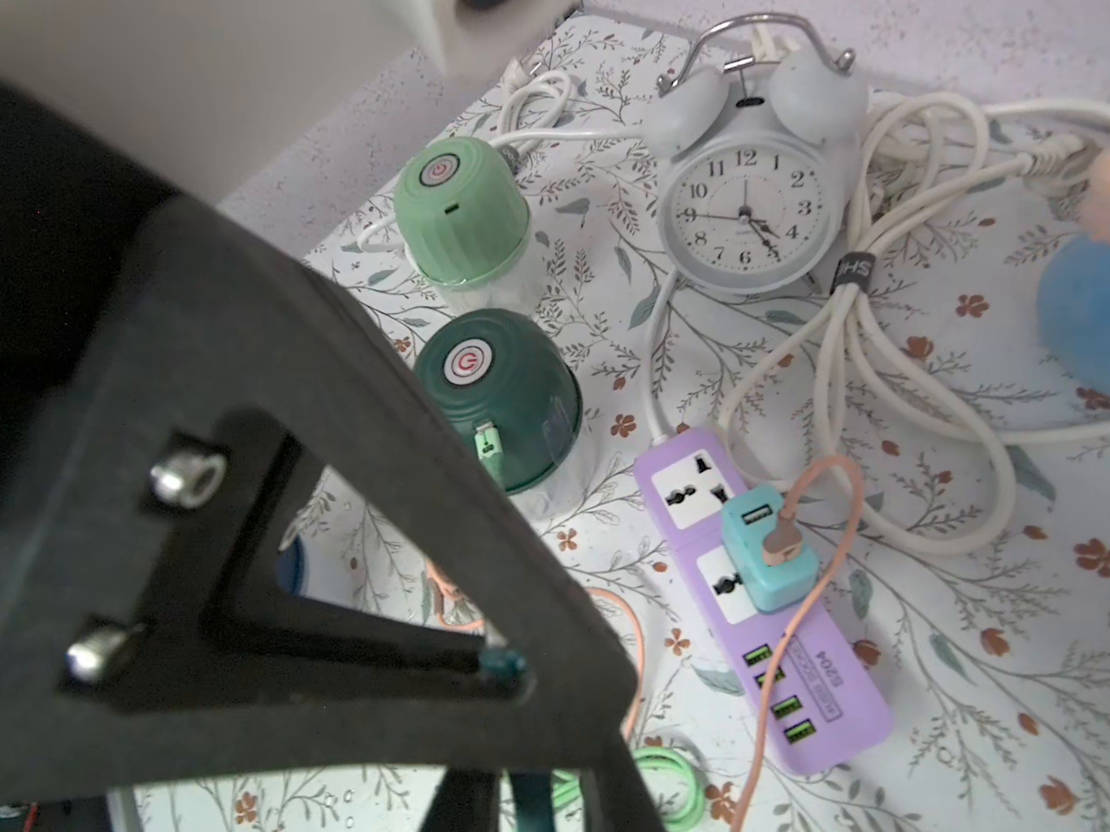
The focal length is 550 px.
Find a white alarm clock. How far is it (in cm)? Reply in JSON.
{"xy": [752, 127], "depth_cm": 28.1}
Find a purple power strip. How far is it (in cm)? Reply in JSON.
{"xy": [833, 719], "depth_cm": 22.9}
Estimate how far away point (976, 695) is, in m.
0.241
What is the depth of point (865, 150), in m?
0.336
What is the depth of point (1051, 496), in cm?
26.6
